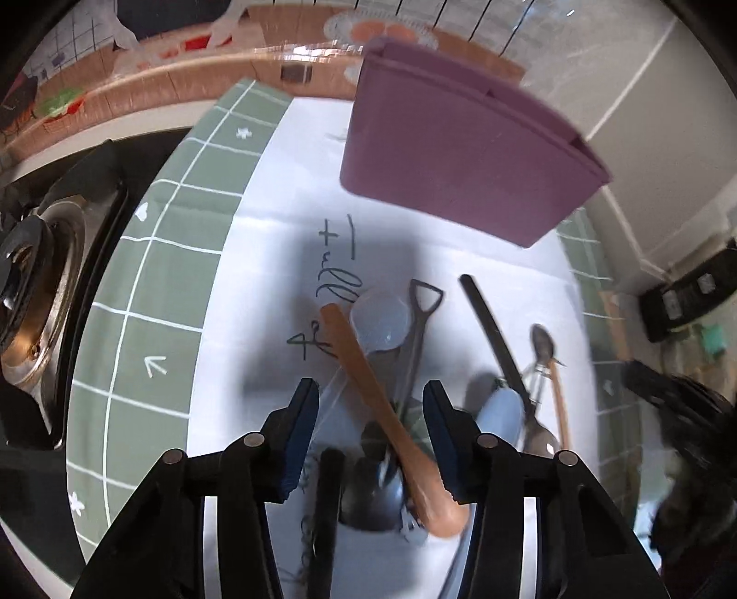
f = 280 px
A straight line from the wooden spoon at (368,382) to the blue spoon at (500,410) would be 7.3 centimetres long.
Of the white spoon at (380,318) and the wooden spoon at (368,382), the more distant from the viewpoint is the white spoon.
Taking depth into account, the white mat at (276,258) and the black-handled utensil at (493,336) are 14.7 centimetres apart.
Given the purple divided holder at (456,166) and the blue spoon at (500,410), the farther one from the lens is the purple divided holder.
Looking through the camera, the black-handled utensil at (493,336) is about 17.6 centimetres away.
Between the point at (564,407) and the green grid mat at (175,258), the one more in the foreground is the green grid mat at (175,258).
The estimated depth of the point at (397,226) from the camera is 19.3 centimetres.
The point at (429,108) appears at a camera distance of 12.3 centimetres.
